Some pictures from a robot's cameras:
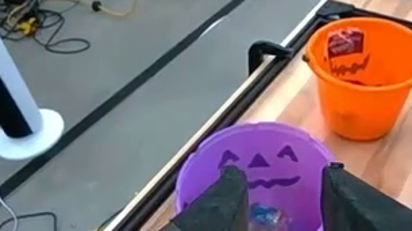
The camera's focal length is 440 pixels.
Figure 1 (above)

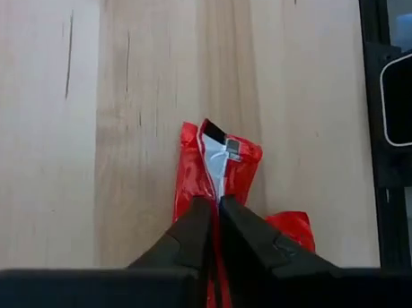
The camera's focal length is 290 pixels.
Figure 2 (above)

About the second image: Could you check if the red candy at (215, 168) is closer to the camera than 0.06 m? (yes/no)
no

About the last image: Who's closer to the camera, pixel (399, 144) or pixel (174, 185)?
pixel (174, 185)

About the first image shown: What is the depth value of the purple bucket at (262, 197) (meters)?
0.58

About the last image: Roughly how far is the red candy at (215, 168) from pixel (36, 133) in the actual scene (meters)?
0.07

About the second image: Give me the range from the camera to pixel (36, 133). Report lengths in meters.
0.11

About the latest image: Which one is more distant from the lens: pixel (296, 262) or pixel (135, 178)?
pixel (135, 178)

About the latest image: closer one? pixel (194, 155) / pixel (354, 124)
pixel (194, 155)

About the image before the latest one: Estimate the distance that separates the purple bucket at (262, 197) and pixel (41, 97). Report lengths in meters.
1.85

